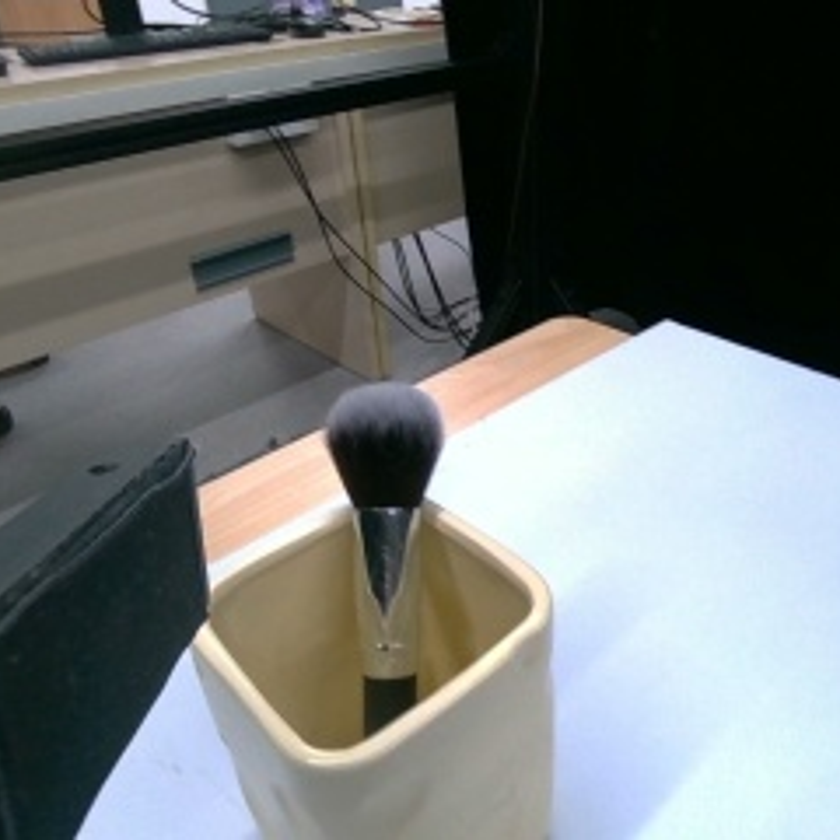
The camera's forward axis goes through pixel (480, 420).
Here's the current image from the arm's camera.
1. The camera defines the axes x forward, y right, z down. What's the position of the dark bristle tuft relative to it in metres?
[0.219, -0.028, 0.003]
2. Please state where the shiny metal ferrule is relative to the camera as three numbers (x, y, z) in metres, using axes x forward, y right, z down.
[0.225, -0.029, 0.030]
